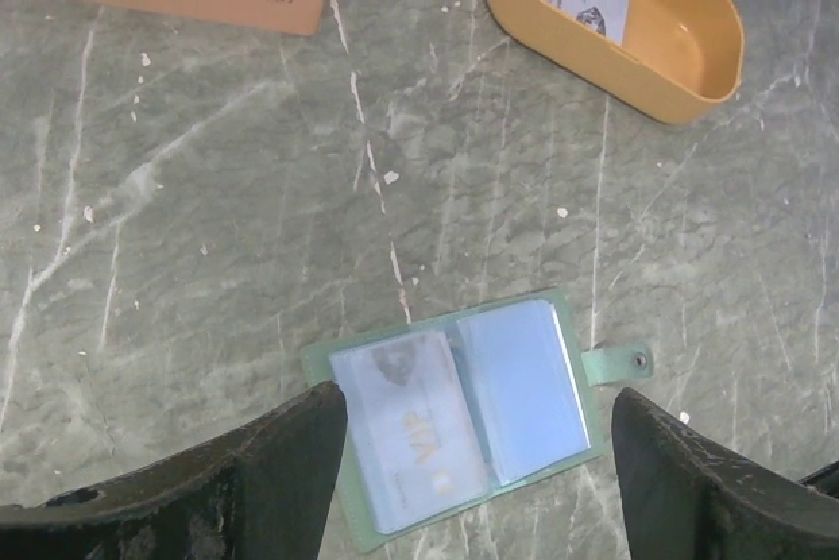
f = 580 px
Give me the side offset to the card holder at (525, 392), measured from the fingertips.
1.9 centimeters right
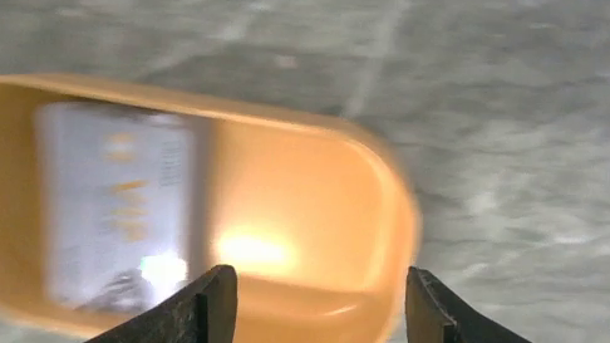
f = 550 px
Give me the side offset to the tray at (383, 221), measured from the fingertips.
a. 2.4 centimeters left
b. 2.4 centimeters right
b
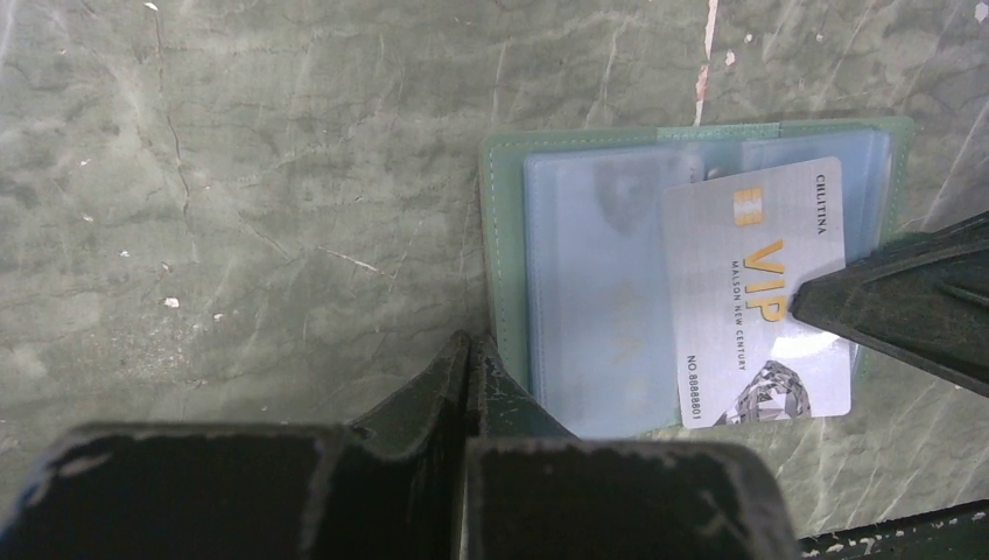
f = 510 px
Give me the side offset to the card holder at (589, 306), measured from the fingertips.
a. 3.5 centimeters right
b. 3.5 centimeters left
a
